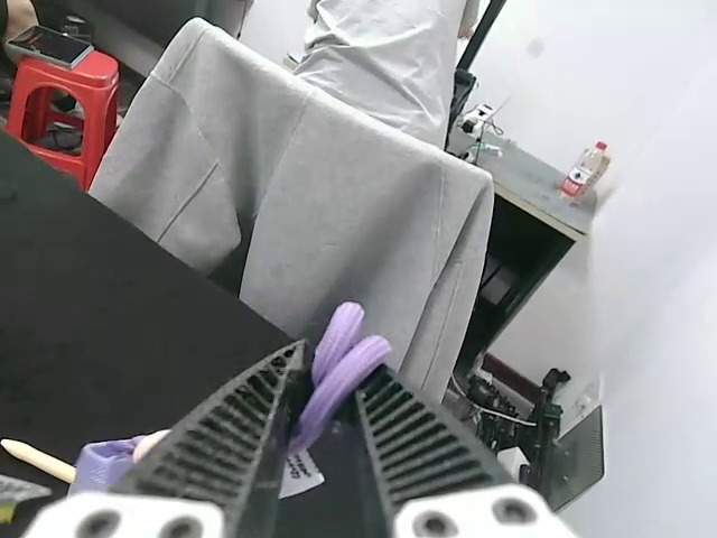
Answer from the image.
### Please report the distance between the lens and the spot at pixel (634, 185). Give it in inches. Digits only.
80.3

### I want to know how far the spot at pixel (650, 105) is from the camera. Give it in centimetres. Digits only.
195.9

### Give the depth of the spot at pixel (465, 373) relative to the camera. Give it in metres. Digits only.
2.153

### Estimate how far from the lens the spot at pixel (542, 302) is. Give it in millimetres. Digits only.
2201

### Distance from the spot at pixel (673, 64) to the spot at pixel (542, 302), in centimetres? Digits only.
103.1

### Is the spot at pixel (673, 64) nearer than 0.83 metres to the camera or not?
no

